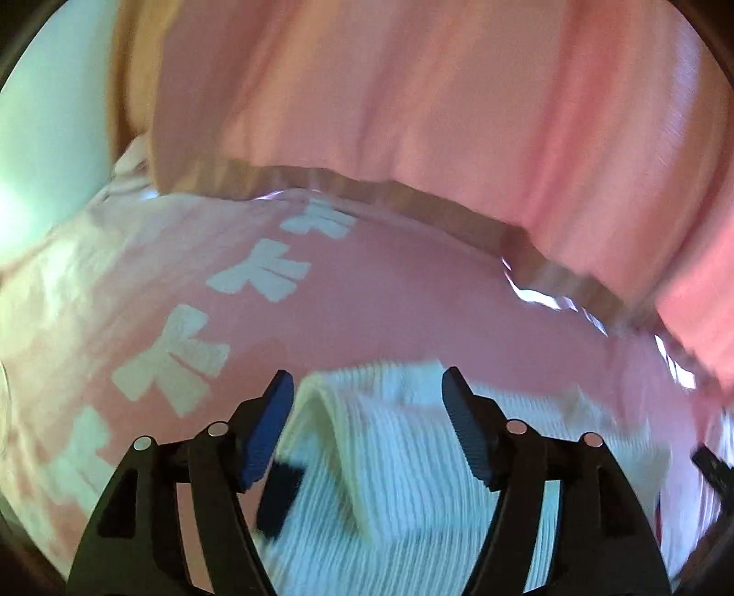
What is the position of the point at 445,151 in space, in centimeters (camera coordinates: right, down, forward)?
(11.3, -21.6, 34.6)

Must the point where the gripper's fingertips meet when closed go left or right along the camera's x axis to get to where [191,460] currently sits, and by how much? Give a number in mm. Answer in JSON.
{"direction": "left", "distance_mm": 48}

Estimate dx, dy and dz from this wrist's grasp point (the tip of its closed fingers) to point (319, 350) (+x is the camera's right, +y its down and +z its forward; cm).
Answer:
(-4.1, 0.7, 12.6)

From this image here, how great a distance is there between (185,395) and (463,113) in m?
0.446

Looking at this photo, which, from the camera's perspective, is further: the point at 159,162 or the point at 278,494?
the point at 159,162

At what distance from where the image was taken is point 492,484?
6.4 cm

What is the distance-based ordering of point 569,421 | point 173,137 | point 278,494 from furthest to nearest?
point 173,137, point 569,421, point 278,494

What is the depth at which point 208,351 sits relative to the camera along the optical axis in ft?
0.737

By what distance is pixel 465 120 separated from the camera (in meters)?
0.308

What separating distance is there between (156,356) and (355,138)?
1.181ft

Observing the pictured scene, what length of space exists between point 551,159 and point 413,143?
207 mm

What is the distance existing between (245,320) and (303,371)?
0.080 meters

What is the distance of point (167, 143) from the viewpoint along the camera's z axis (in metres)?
0.297

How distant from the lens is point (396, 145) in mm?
353

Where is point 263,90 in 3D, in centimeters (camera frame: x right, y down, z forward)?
(-14.0, -29.5, 29.1)

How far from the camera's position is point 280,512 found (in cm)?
14.5

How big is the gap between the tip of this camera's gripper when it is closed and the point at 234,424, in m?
0.067

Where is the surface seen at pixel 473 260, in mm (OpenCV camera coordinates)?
(180, -73, 440)

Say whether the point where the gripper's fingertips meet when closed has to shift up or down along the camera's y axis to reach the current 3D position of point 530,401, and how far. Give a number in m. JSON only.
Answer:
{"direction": "down", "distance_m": 0.071}

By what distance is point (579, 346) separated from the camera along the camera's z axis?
35.8 centimetres

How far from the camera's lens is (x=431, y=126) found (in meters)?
0.324

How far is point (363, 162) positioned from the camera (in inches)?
14.81

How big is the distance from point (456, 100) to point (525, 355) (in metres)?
0.346

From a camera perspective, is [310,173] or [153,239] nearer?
[153,239]

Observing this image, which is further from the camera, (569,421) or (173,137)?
(173,137)

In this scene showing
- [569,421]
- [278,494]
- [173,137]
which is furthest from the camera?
[173,137]

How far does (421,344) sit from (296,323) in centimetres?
12.9
